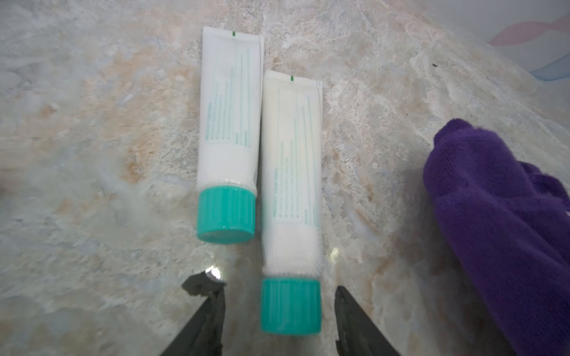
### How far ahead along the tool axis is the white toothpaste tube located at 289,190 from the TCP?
32mm.

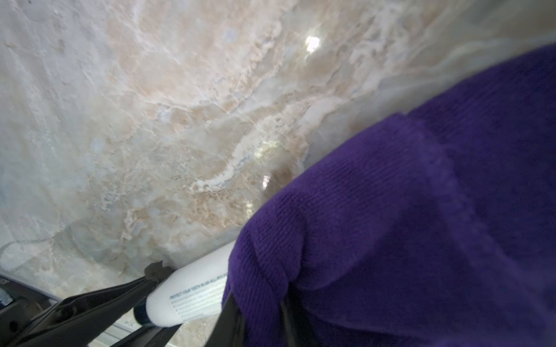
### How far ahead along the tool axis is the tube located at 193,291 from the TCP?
14mm.

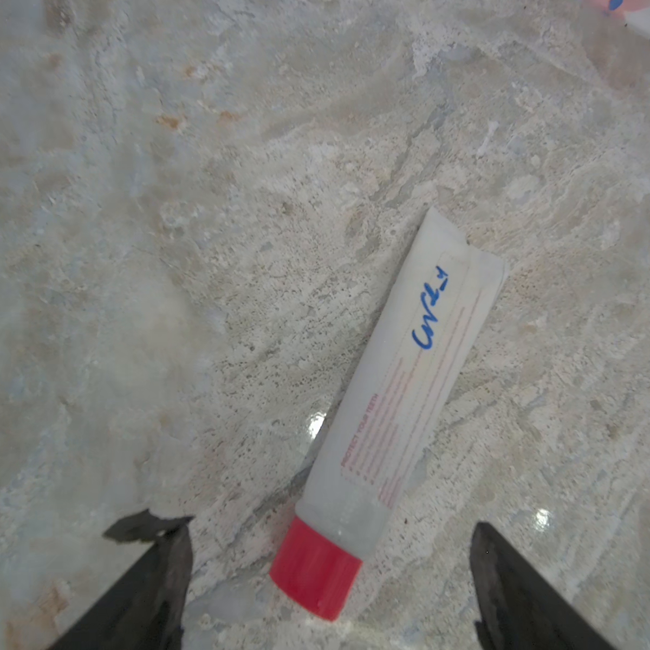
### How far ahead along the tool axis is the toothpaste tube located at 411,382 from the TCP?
52mm.

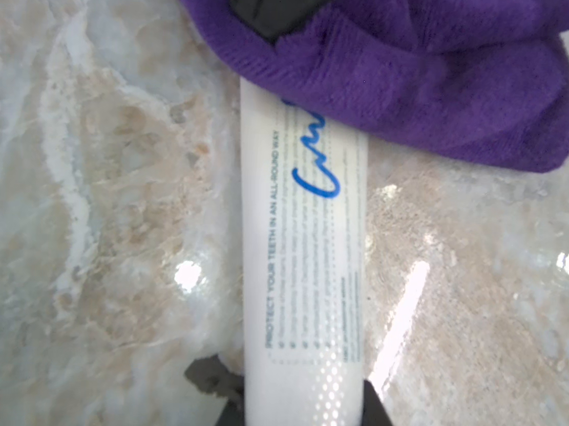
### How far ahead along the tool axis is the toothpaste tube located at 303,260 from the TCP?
10mm.

